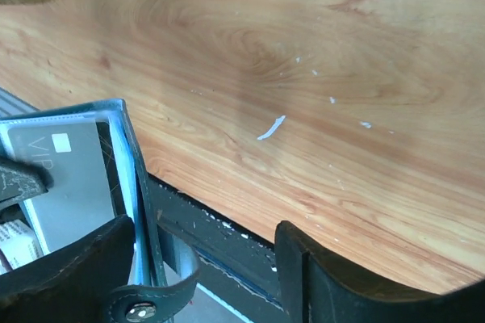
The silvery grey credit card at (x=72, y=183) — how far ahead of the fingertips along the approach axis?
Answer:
4.4 cm
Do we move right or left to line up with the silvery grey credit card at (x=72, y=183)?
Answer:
left
